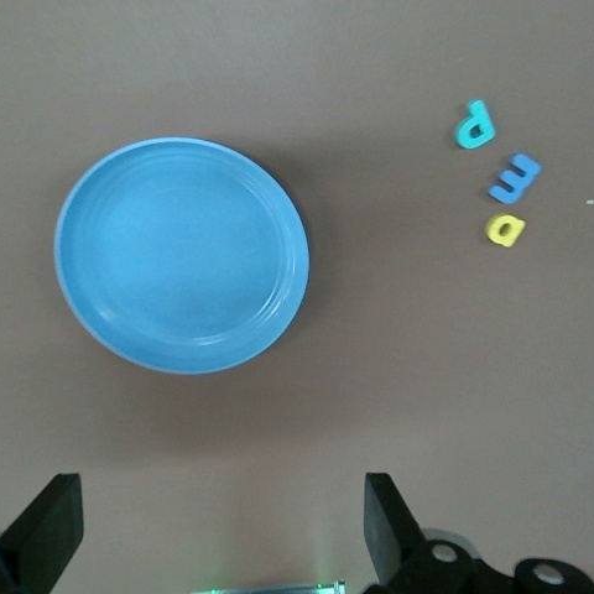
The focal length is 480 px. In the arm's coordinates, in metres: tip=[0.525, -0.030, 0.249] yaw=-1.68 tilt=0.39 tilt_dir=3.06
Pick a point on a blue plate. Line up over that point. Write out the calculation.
Blue plate: at (181, 248)
Spot straight below the gripper: (236, 237)
Gap right in the picture ~ -0.045 m
Gap up in the picture ~ -0.008 m
Picture right, in the arm's axes = (cos(yaw), sin(yaw)) = (cos(-1.68), sin(-1.68)) = (-0.109, -0.994)
Picture up, in the arm's axes = (-sin(yaw), cos(yaw)) = (0.994, -0.109)
Move = gap right * picture right + gap up * picture up = -0.045 * (-0.109, -0.994) + (-0.008) * (0.994, -0.109) = (-0.003, 0.046) m
New position = tip + move = (0.525, -0.030) + (-0.003, 0.046) = (0.522, 0.016) m
Distance to move = sqrt((-0.003)**2 + 0.046**2) = 0.046 m
Lined up before moving (within 0.02 m)? 0.046 >= 0.02, so no
